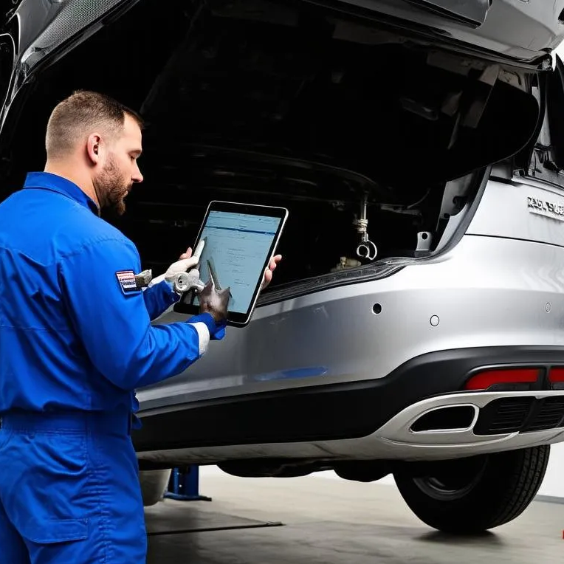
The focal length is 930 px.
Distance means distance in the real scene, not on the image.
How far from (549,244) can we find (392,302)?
0.63 metres

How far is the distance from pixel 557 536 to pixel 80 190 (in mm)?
4280

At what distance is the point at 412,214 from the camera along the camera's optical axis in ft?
9.29

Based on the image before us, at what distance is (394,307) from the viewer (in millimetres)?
2368

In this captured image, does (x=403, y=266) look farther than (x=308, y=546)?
No

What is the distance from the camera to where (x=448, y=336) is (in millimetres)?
2380

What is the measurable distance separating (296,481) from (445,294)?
6053mm

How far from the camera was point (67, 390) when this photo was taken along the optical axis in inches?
69.0

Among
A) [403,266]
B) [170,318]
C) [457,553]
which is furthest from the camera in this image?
[457,553]

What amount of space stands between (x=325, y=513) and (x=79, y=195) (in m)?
4.57

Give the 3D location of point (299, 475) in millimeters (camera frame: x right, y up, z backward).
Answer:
(61, -686, -3307)

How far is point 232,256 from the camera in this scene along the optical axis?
233 cm

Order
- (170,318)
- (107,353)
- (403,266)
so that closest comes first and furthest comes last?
(107,353)
(403,266)
(170,318)

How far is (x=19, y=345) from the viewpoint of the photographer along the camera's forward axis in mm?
1765

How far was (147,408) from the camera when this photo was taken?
9.42 feet

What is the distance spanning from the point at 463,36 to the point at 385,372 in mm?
890

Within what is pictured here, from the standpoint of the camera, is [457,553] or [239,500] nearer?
[457,553]

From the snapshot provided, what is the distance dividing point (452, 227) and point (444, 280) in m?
0.25

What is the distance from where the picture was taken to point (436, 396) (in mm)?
2354

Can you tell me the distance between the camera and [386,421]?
93.4 inches

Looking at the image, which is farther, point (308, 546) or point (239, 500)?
point (239, 500)

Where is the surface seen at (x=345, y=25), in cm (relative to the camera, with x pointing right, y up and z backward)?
(16, 65, -238)

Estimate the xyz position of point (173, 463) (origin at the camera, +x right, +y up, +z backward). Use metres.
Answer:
(-0.35, -0.59, -3.02)
